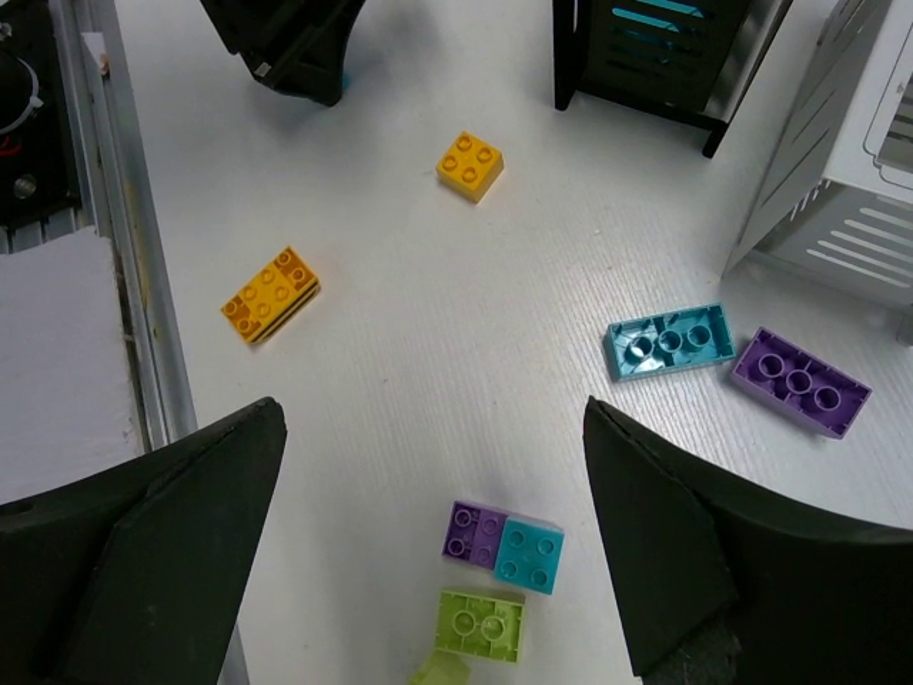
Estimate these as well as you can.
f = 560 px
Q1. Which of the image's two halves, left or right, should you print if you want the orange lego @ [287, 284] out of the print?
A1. Right

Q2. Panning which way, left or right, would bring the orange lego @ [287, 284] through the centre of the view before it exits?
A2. Left

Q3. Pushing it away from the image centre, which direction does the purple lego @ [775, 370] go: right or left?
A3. Right

